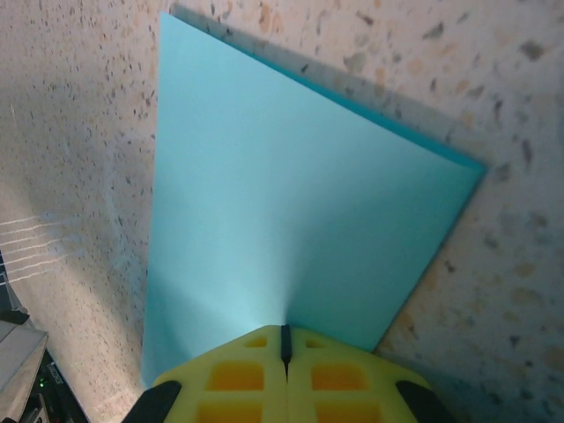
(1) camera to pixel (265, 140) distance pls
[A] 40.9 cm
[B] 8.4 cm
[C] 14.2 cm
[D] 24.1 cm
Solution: B
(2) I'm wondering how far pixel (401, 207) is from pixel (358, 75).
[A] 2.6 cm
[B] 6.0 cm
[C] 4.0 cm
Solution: A
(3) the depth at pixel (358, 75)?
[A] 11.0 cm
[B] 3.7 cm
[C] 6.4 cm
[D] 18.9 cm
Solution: C
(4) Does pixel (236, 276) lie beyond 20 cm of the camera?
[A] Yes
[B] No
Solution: B
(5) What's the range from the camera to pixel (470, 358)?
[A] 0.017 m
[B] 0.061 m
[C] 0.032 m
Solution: B
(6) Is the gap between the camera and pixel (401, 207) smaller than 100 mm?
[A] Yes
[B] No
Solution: A
